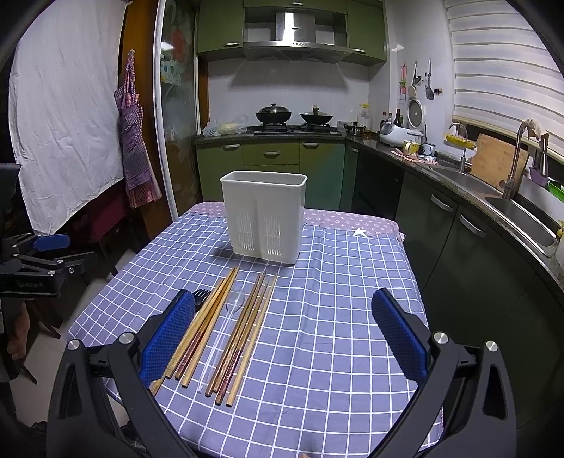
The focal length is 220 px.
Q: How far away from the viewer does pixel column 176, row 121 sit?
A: 1283 mm.
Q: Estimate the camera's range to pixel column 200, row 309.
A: 309 mm.
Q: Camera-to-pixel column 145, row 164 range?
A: 1109 mm.
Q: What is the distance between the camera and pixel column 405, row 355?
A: 66 mm.
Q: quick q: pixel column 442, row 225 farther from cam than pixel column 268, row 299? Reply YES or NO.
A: YES.
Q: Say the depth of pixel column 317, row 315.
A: 308 mm.
